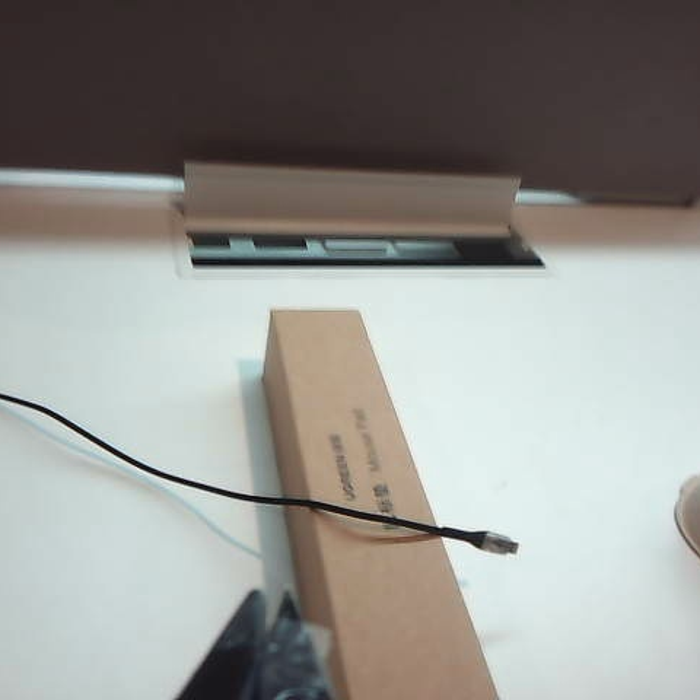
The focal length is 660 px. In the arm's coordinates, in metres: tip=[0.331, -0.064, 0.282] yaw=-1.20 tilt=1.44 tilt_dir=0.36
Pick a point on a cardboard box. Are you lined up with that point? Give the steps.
Cardboard box: pixel (369, 495)
Spot straight below the gripper: below the picture
Error right in the picture ≈ 0.050 m
Error up in the picture ≈ 0.187 m
Picture right, in the arm's axes = (cos(yaw), sin(yaw)) = (cos(-1.20), sin(-1.20)) = (0.362, -0.932)
Picture up, in the arm's axes = (-sin(yaw), cos(yaw)) = (0.932, 0.362)
Move = error right × picture right + error up × picture up = 0.050 × (0.362, -0.932) + 0.187 × (0.932, 0.362) = (0.192, 0.021) m
Goal = tip + move = (0.331, -0.064) + (0.192, 0.021) = (0.523, -0.043) m
Length of the move = √(0.192² + 0.021²) = 0.193 m
Lined up (within 0.02 m)? 0.193 ≥ 0.02, so no
